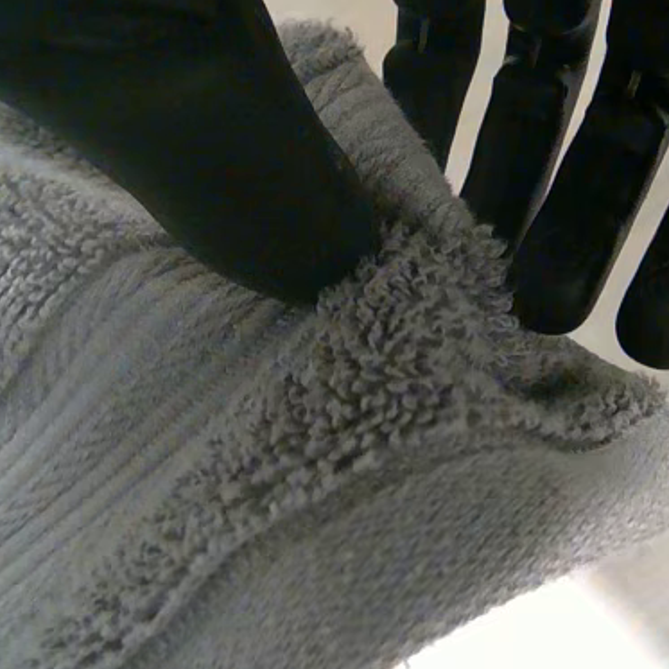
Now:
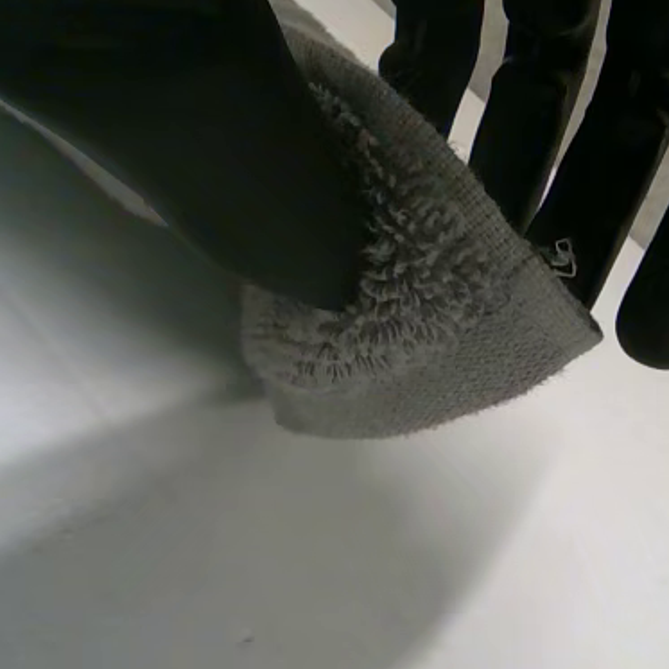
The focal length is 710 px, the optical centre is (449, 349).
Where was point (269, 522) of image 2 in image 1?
out of view
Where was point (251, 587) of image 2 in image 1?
out of view
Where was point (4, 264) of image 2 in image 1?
out of view
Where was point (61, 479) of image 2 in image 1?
out of view
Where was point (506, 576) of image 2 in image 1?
out of view
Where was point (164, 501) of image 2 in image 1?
out of view
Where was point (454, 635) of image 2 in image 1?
out of view
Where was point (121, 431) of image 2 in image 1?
out of view
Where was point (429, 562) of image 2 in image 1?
out of view
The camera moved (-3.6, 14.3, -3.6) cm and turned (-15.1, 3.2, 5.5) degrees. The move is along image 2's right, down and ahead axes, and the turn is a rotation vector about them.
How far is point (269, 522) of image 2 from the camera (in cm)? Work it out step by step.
Match in image 1: out of view, so can't triangulate
Depth by eye ≈ 17.6 cm
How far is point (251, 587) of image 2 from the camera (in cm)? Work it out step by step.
Match in image 1: out of view, so can't triangulate
Depth by eye ≈ 16.0 cm
